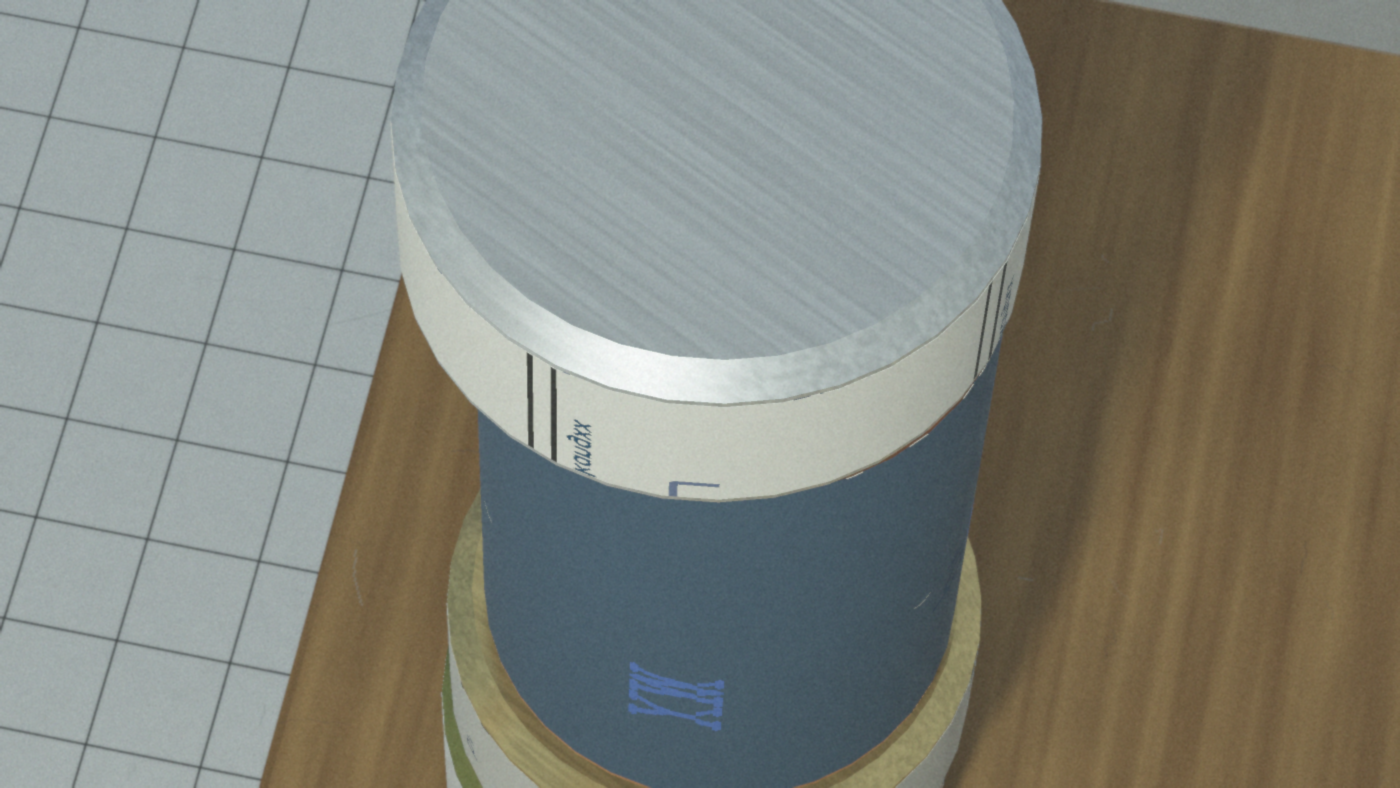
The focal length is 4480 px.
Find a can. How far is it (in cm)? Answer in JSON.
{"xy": [714, 225], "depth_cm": 57.2}
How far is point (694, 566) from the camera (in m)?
0.62
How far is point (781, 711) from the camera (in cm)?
66.1
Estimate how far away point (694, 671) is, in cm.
64.7
